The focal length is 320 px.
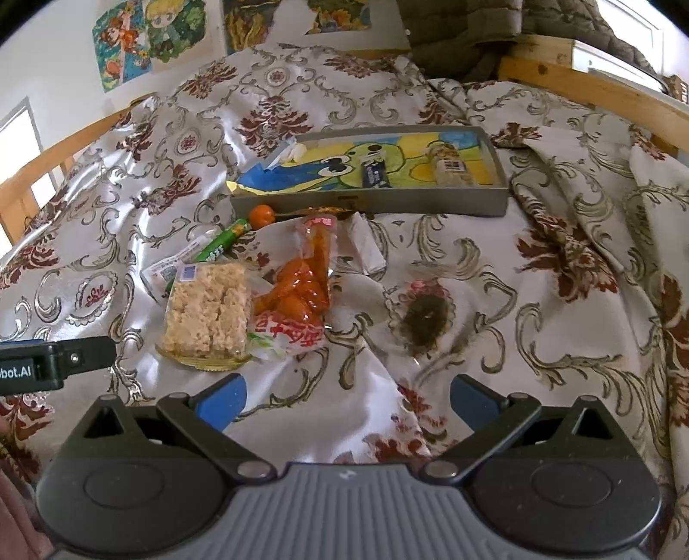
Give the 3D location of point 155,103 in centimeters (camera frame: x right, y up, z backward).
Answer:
(-57.8, 58.4, -69.0)

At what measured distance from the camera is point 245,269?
0.287 meters

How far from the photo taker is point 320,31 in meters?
0.856

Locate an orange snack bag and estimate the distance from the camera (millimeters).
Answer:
(302, 289), 272 millimeters

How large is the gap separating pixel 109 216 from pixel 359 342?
1.477 feet

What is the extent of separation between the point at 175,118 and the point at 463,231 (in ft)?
2.270

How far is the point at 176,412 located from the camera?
2.85 inches

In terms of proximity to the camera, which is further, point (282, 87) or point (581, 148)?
point (282, 87)

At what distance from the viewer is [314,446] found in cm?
16.5

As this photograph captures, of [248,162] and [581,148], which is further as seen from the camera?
[248,162]

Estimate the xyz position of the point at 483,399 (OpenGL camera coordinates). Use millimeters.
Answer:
(45, -33, -96)

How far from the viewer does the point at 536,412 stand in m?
0.073

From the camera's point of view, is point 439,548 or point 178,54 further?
point 178,54

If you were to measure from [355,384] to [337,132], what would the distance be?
50.6 centimetres

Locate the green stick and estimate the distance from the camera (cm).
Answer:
[224,244], 34.1 cm

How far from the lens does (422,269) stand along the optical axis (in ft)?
0.955

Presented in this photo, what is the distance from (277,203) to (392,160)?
8.42 inches

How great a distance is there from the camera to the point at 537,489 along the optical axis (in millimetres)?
44

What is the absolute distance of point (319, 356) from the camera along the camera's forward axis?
0.816ft

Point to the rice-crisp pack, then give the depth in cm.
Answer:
(207, 317), 25.2 cm

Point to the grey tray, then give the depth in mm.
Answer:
(370, 203), 353 mm
